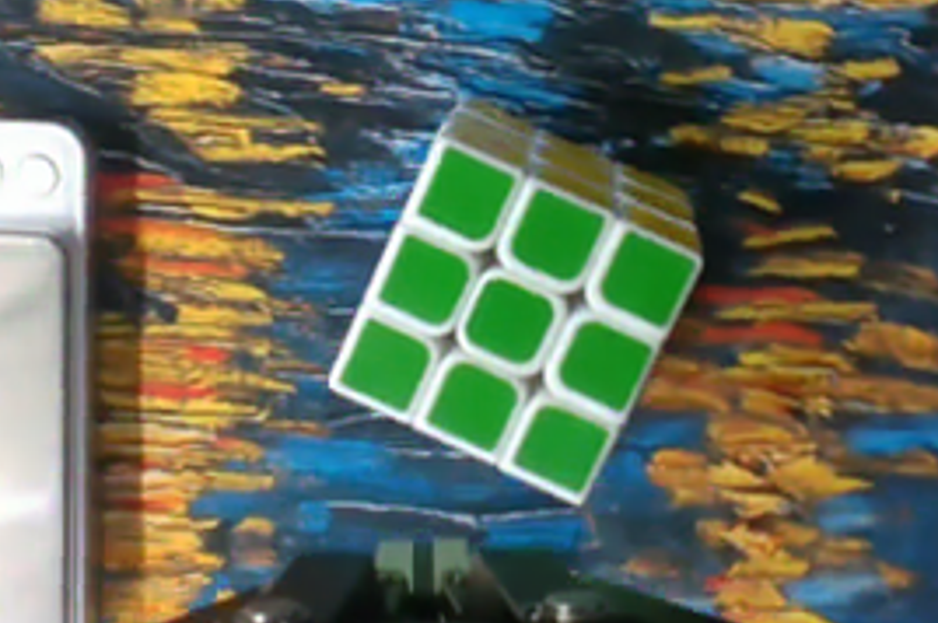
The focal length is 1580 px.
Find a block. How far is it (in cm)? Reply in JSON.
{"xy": [537, 260], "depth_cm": 29.6}
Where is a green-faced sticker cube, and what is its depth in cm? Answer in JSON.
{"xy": [421, 288], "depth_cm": 29.9}
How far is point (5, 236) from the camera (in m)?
0.349
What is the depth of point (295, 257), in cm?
35.7
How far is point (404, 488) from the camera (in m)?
0.362
